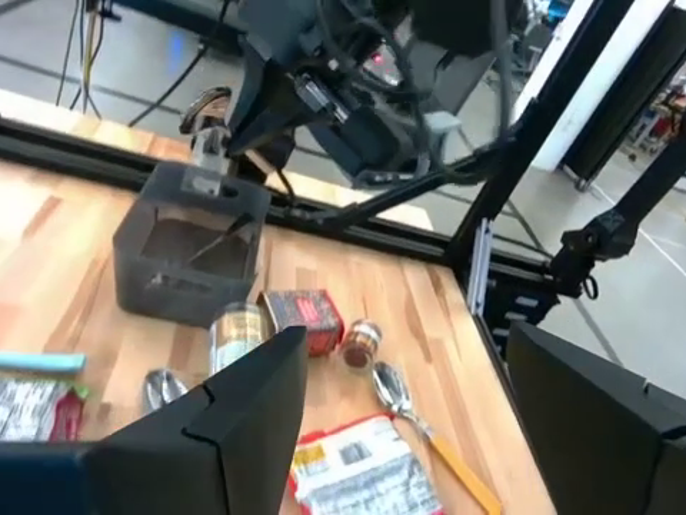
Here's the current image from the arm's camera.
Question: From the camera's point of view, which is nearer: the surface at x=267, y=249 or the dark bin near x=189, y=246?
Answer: Pretty sure it's the dark bin near x=189, y=246.

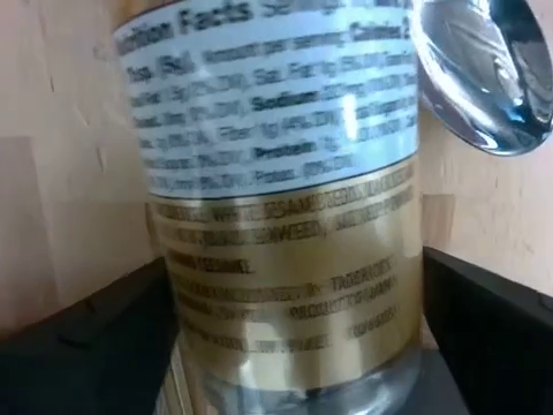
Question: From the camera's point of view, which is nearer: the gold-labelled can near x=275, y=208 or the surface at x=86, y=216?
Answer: Pretty sure it's the gold-labelled can near x=275, y=208.

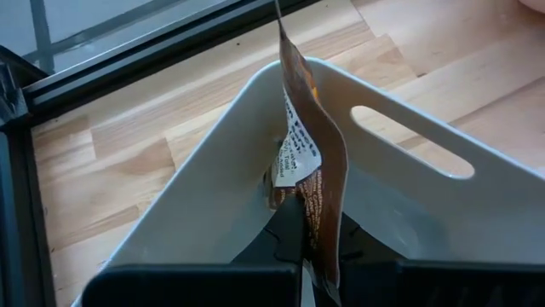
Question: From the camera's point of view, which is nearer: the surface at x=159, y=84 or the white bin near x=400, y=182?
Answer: Pretty sure it's the white bin near x=400, y=182.

